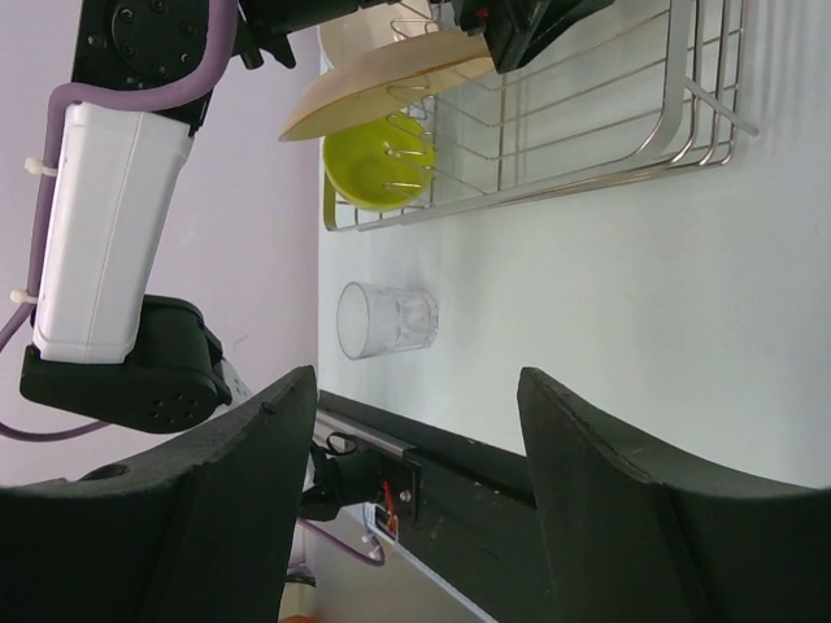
Q: Compared with the dish rack at (630, 100), which side is the lime-green bowl at (379, 162) on in the image, left or right?
a. right
b. left
A: b
Q: Tell me whether the lime-green bowl at (379, 162) has to head closer to the camera or farther from the camera to reach the dish rack at (630, 100).
a. farther
b. closer
A: b
